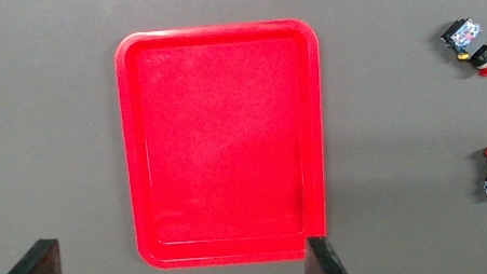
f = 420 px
Side to side, the width of the shallow red plastic tray located at (220, 99) is about 0.26 m.
